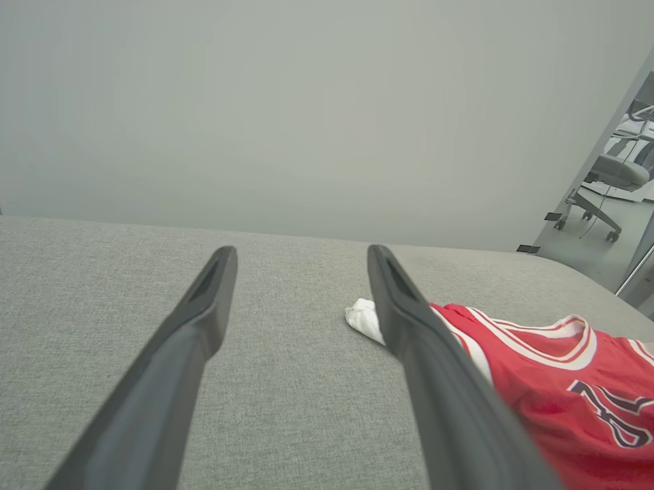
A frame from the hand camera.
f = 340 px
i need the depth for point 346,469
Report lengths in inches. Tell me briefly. The z-distance from the camera to point 346,469 is 8.2in.
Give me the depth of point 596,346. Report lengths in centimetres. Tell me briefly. Looking through the camera, point 596,346 is about 39.1cm away.
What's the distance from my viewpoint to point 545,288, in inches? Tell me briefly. The distance between the lens and point 545,288 is 20.4in.
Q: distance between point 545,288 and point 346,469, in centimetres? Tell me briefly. A string stretched from point 545,288 to point 346,469 would measure 44.1cm.
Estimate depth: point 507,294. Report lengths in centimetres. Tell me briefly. The z-distance from the camera to point 507,294 is 46.3cm.
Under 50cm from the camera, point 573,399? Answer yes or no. Yes
